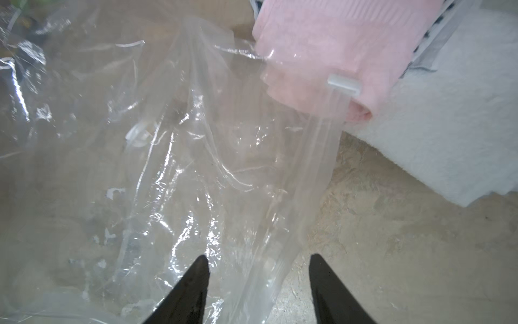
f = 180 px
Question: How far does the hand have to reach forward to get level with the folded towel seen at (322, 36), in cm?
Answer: ~16.8 cm

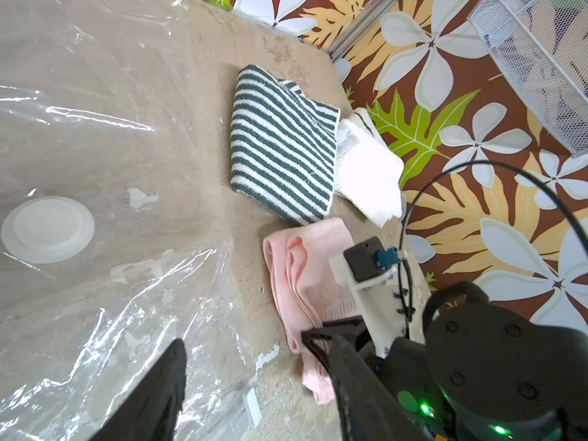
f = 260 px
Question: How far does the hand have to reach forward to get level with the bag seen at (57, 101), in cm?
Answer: ~20.5 cm

